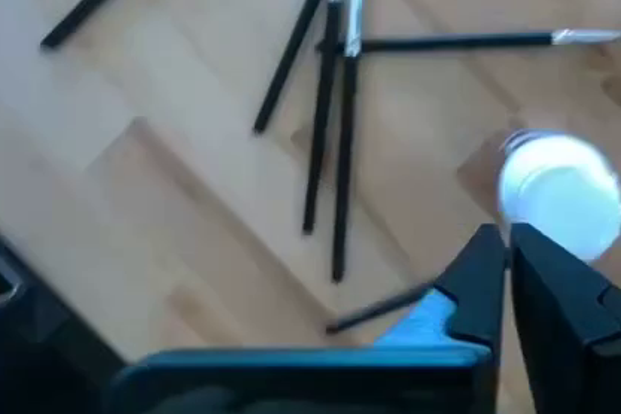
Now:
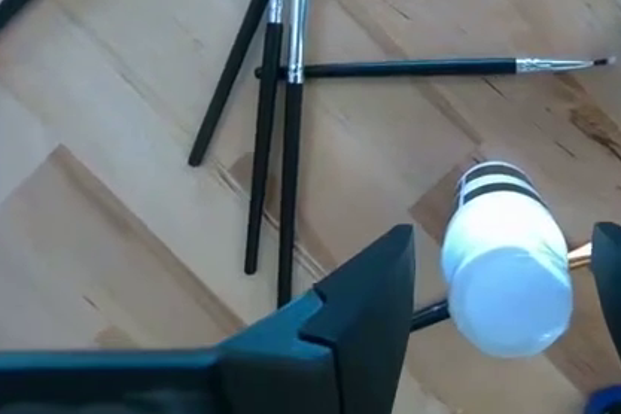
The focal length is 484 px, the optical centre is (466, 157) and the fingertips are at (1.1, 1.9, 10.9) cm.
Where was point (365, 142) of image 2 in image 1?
[414, 110]
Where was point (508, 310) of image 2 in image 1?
[569, 217]
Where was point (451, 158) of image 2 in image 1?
[493, 124]
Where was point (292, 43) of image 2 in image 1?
[351, 21]
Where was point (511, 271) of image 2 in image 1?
[568, 186]
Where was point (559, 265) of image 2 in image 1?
[609, 183]
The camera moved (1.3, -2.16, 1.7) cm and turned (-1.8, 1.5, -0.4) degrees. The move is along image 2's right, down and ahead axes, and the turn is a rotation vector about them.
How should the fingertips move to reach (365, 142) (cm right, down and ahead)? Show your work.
Match in image 1: (414, 110)
Lens distortion: small
With the camera's turn undone = (414, 110) rotated by (1.8, -1.5, 0.4) degrees = (401, 94)
Disparity in y = 94 − 142 = -48 px
Pixels from centre = 94 − 157 = -63 px
Depth = (focal length × move down − pixels from centre × move ahead) / disparity = (484 × (-2.16) − (-63) × 1.7) / (-48) = (-1045.44 − (-107.1)) / (-48) = -938.34 / (-48) = 19.5 cm
Right of the camera = (x − centre x) × depth / focal length = (365 − 466) × 19.5 / 484 = -4.1 cm
Down from the camera = (y − centre y) × depth / focal length = (142 − 157) × 19.5 / 484 = -0.6 cm
Offset = (right, down, depth) − fingertips = (-4.1, -0.6, 19.5) − (1.1, 1.9, 10.9) = (-5.2, -2.5, 8.6) cm
Between the fingers? no
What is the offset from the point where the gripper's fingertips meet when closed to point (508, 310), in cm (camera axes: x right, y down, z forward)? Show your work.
Match in image 1: (569, 217)
Lens distortion: small
With the camera's turn undone = (569, 217) rotated by (1.8, -1.5, 0.4) degrees = (555, 202)
Disparity in y = 202 − 310 = -108 px
Pixels from centre = 202 − 157 = 45 px
Depth = (focal length × move down − pixels from centre × move ahead) / disparity = (484 × (-2.16) − 45 × 1.7) / (-108) = (-1045.44 − 76.5) / (-108) = -1121.94 / (-108) = 10.4 cm
Right of the camera = (x − centre x) × depth / focal length = (508 − 466) × 10.4 / 484 = 0.9 cm
Down from the camera = (y − centre y) × depth / focal length = (310 − 157) × 10.4 / 484 = 3.3 cm
Offset = (right, down, depth) − fingertips = (0.9, 3.3, 10.4) − (1.1, 1.9, 10.9) = (-0.2, 1.4, -0.5) cm
Between the fingers? maybe
